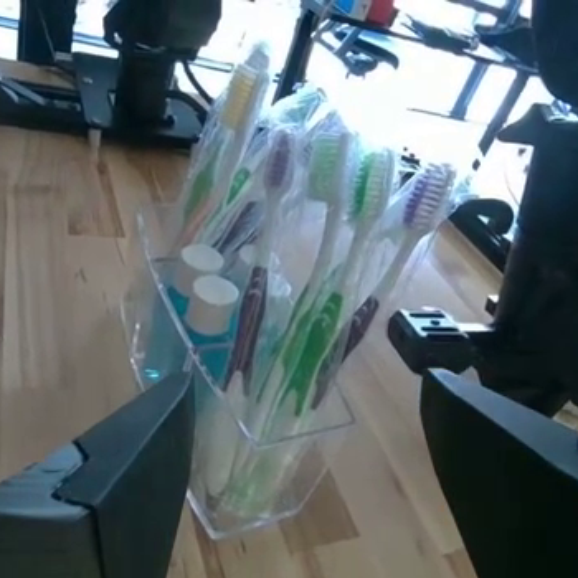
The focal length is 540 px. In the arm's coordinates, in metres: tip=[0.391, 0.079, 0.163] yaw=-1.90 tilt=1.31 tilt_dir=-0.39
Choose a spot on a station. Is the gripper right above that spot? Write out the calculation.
Station: at (260, 357)
Going straight down, the gripper lands: below the image
Gap right in the image: about 0.006 m
Gap up in the image: about 0.105 m
Image right, in the arm's axes = (cos(yaw), sin(yaw)) = (cos(-1.90), sin(-1.90)) = (-0.323, -0.946)
Image up, in the arm's axes = (-sin(yaw), cos(yaw)) = (0.946, -0.323)
Move = gap right * image right + gap up * image up = 0.006 * (-0.323, -0.946) + 0.105 * (0.946, -0.323) = (0.097, -0.040) m
Target = tip + move = (0.391, 0.079) + (0.097, -0.040) = (0.488, 0.039) m
Distance to move = sqrt(0.097^2 + (-0.040)^2) = 0.105 m
Lined up (within 0.02 m)? 0.105 >= 0.02, so no
